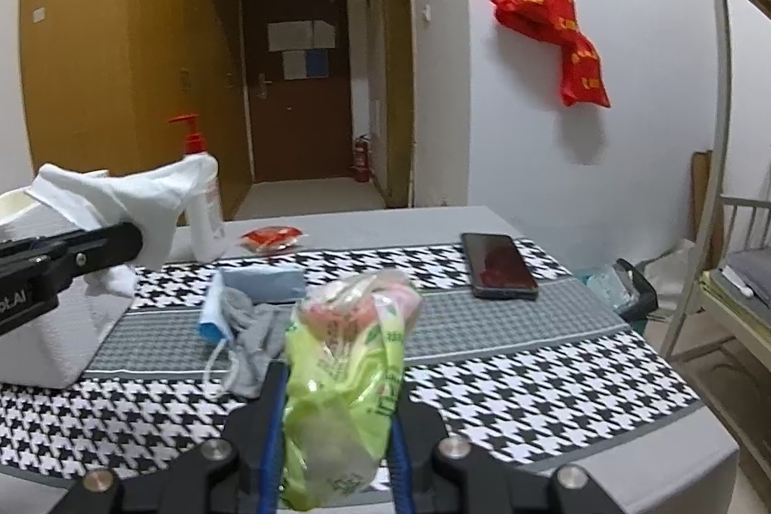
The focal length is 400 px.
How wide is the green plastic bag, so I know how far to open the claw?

Looks like 28 millimetres.

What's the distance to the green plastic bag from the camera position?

It's roughly 111 millimetres from the lens.

